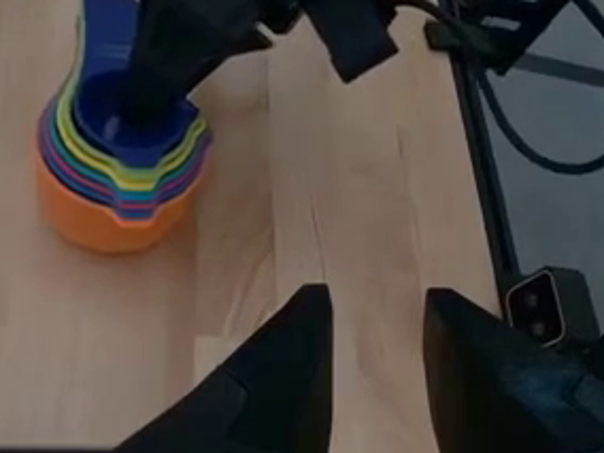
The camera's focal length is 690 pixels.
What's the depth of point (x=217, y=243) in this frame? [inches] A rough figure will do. 16 in
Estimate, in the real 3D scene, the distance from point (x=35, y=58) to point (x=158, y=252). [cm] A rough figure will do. 15 cm
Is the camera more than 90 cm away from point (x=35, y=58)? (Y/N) N
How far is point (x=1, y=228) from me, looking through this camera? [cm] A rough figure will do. 37 cm
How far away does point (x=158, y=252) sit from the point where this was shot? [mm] 390 mm
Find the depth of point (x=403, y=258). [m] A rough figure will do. 0.44 m
